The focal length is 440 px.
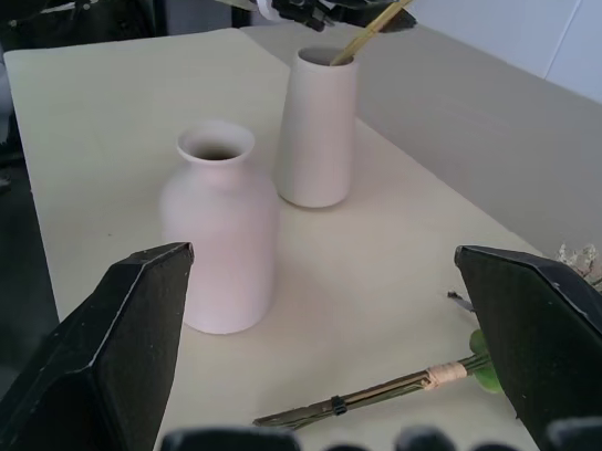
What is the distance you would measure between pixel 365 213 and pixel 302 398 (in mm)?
206

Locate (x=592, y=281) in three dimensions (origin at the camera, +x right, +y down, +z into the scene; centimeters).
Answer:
(19.9, 3.8, 30.3)

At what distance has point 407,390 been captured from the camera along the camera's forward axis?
0.276 m

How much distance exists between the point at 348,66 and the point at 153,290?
314mm

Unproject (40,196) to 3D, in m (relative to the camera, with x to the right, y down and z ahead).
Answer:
(-0.249, -0.028, 0.410)

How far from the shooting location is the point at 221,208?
0.817ft

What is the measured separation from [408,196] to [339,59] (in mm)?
170

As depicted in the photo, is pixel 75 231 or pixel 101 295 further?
pixel 75 231

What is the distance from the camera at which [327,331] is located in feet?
1.076

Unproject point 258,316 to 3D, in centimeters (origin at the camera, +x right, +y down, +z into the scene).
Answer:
(-3.1, 6.6, 32.1)

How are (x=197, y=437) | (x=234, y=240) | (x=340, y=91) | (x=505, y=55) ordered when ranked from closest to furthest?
(x=197, y=437), (x=234, y=240), (x=340, y=91), (x=505, y=55)

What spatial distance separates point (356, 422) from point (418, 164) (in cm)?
32.5

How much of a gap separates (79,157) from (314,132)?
266 mm

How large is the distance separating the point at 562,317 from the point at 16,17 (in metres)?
0.344

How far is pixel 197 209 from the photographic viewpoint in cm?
25.1

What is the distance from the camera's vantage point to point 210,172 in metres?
0.242

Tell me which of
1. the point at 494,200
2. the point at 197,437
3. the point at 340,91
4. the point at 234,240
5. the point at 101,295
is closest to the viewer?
the point at 197,437

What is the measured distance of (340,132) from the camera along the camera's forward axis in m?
0.387

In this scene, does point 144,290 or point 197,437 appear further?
point 144,290

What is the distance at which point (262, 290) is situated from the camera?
1.000 ft

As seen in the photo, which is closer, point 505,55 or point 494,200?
point 494,200

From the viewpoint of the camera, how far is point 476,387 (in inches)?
11.92

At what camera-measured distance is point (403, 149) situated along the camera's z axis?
0.540 m
